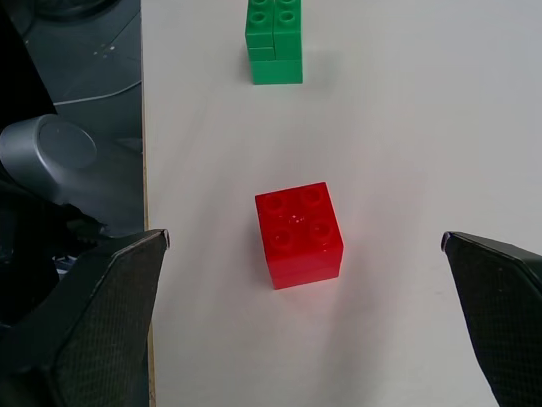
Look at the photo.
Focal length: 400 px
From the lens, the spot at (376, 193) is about 20.1 centimeters away.
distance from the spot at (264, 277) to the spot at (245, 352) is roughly 3.4 centimeters
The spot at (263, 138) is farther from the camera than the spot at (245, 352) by 6.0 centimeters.
